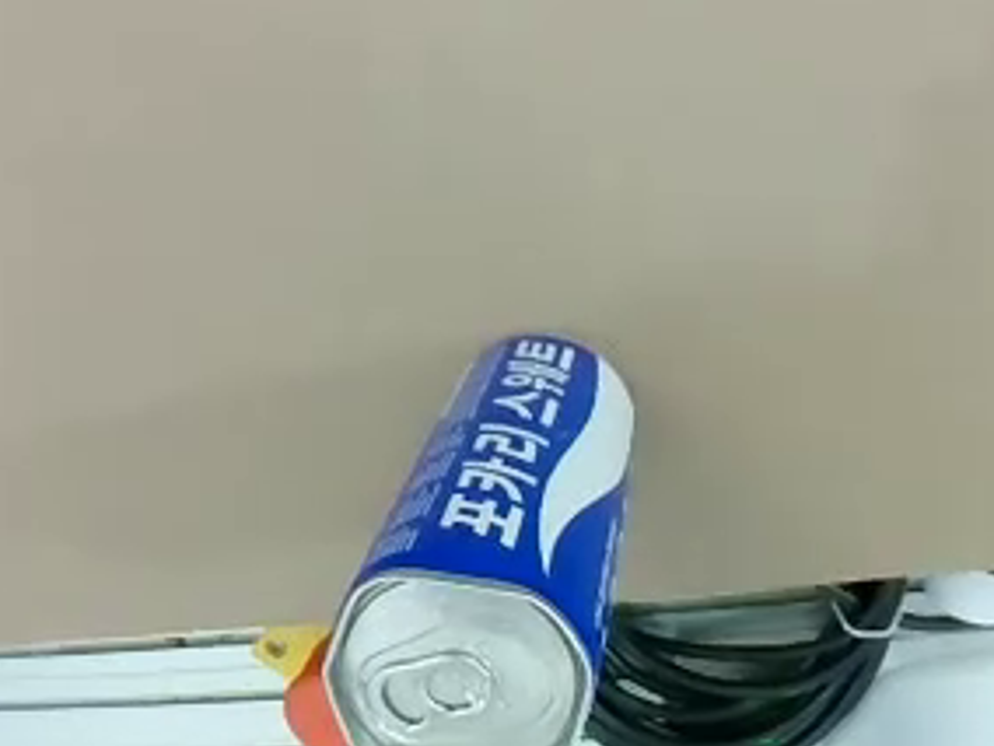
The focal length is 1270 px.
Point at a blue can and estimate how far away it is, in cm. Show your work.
Position in the image: (491, 558)
Edge pixels: (379, 538), (615, 574)
Size in the image = √((615 − 379)² + (574 − 538)²) = 239 px
True size ≈ 4.6 cm
Depth = focal length × true size / size in the image = 1270 × 4.6 / 239 = 24.4 cm
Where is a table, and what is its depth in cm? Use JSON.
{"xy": [411, 57], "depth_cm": 29.2}
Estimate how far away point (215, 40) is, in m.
0.297
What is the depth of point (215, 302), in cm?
32.9
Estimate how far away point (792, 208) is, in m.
0.295
